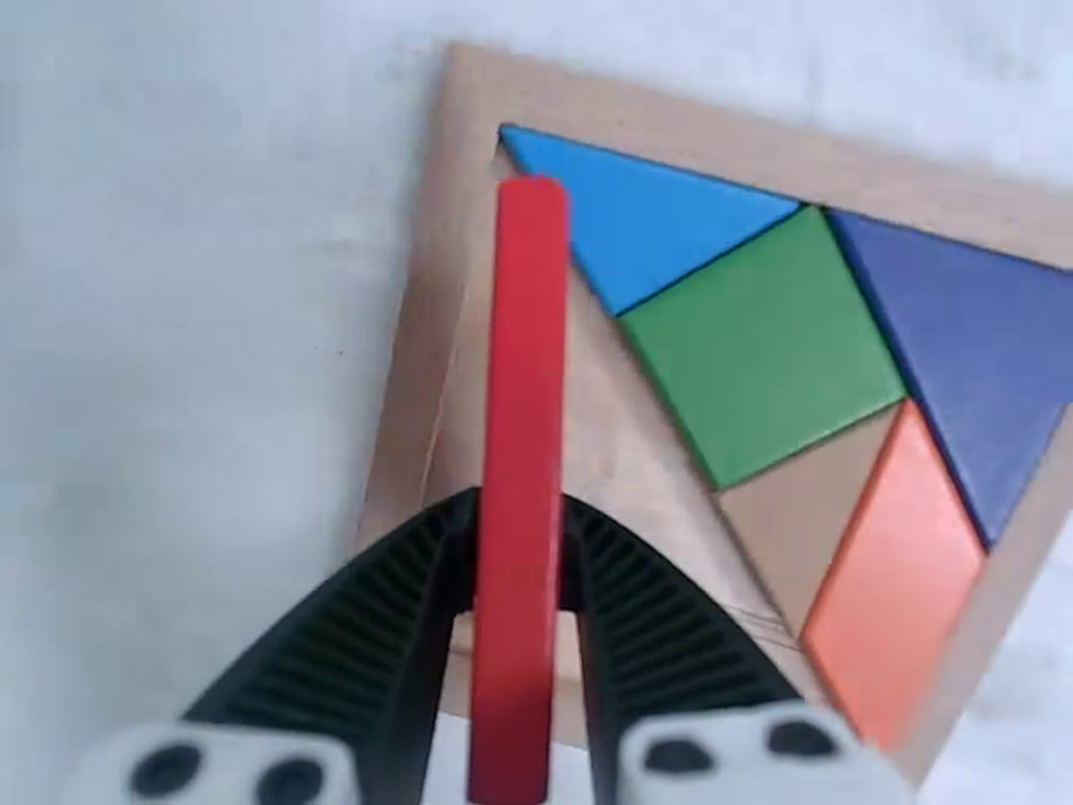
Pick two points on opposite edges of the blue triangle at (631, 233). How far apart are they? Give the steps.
Actual size ≈ 2.4 cm
Opposite edges: (611, 312), (651, 162)
Size in the image = sqrt((651 - 611)^2 + (312 - 162)^2) = 155 px
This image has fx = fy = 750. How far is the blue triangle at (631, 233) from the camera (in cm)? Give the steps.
Distance = focal length * actual size / size in the image = 750 * 2.4 / 155 = 11.6 cm
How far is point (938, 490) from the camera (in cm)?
13.4
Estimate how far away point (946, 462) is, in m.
0.132
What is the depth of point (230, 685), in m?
0.084
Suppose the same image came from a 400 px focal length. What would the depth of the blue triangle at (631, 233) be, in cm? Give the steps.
Distance = focal length * actual size / size in the image = 400 * 2.4 / 155 = 6.2 cm
